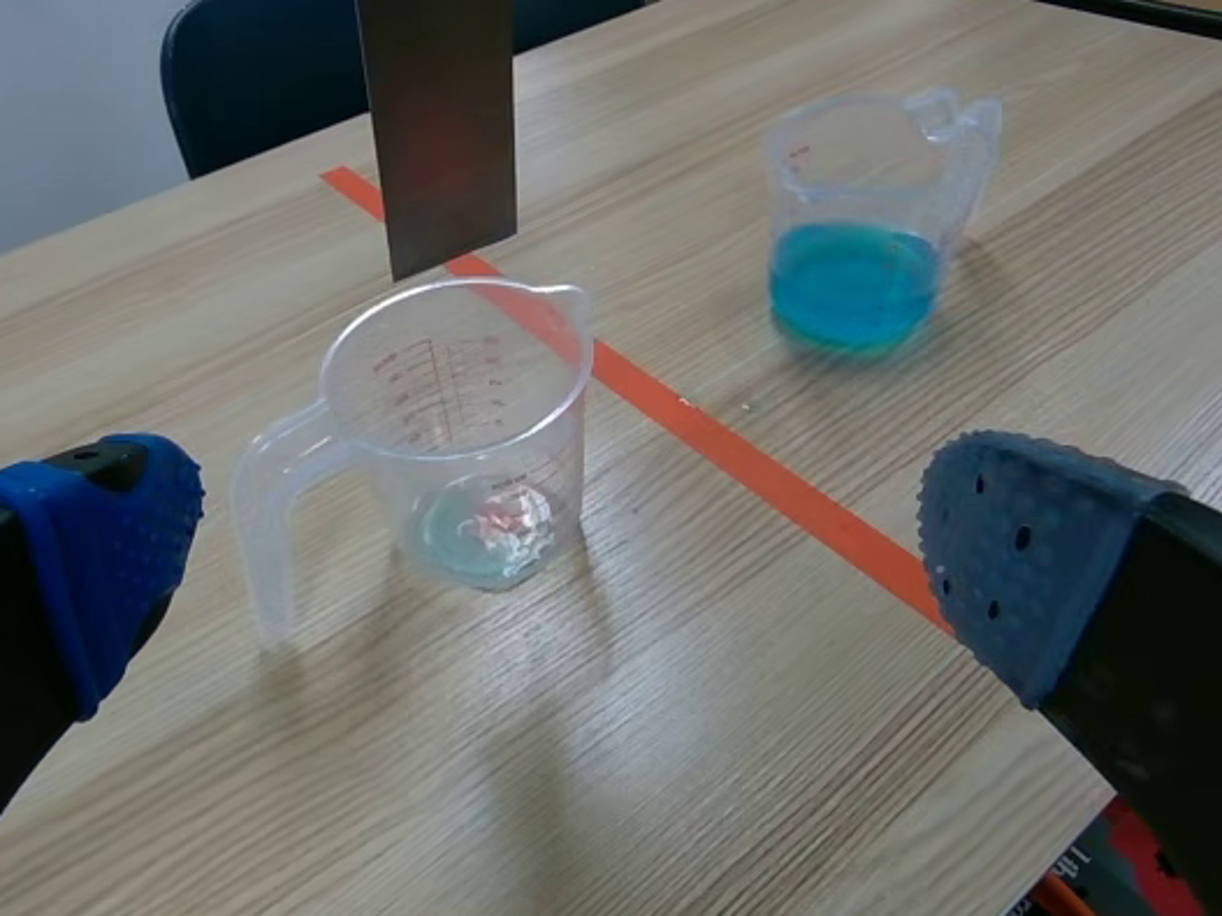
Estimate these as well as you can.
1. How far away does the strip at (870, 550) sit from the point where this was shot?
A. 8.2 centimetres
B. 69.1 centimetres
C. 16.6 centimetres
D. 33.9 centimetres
D. 33.9 centimetres
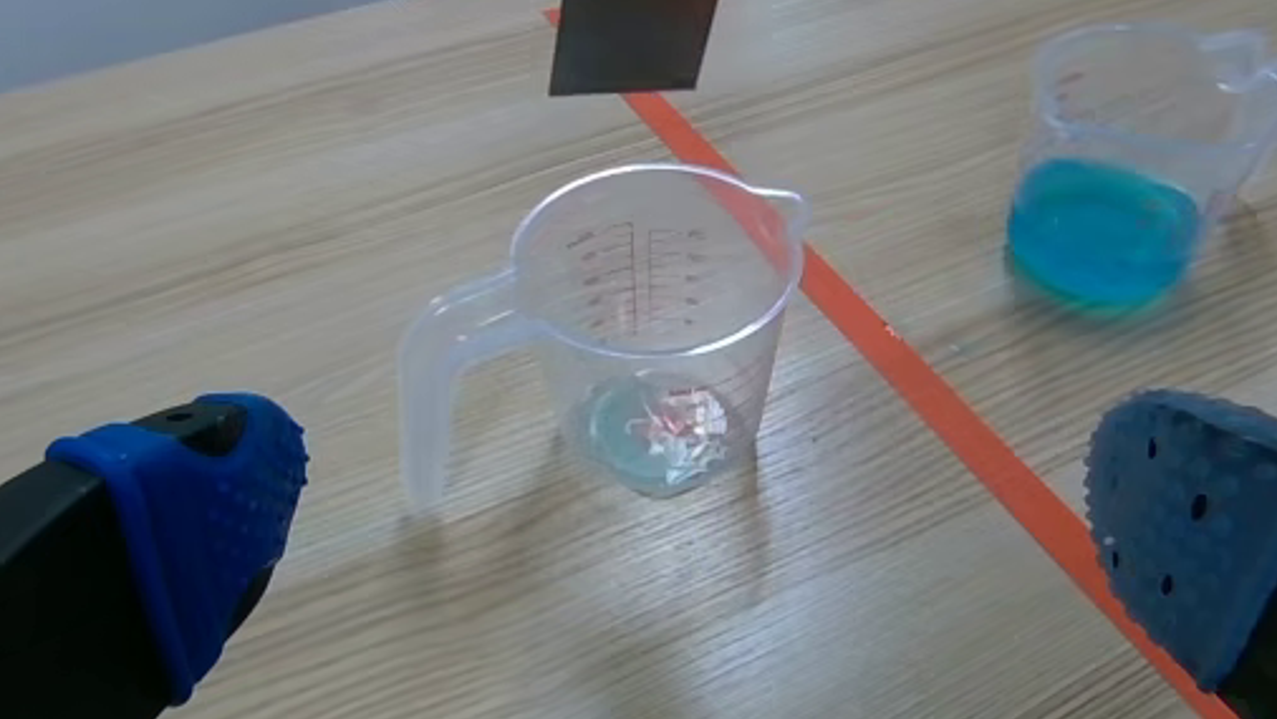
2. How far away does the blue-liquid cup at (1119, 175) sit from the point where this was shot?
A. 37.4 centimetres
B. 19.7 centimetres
A. 37.4 centimetres
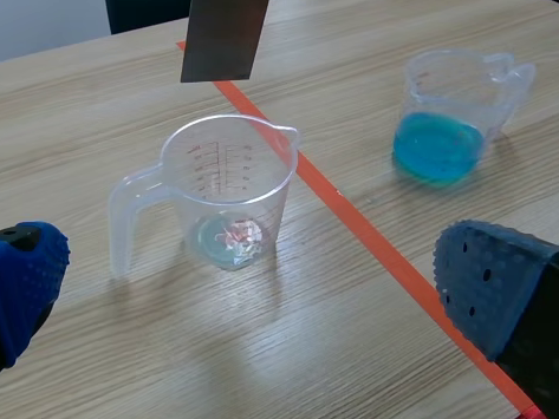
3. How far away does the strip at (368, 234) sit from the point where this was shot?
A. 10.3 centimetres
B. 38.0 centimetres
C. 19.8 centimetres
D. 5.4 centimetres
B. 38.0 centimetres
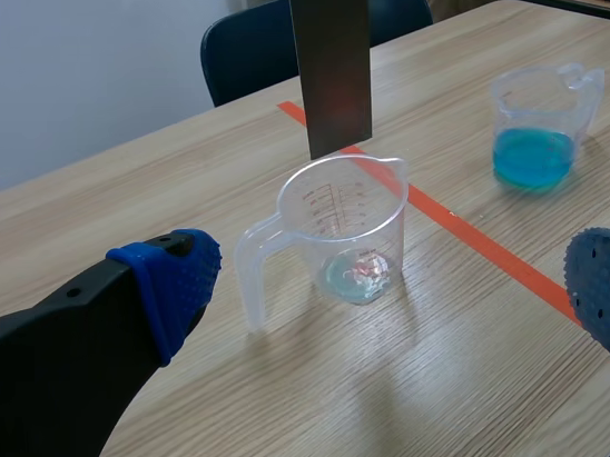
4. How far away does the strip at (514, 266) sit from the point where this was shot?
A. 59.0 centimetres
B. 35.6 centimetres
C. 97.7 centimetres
B. 35.6 centimetres
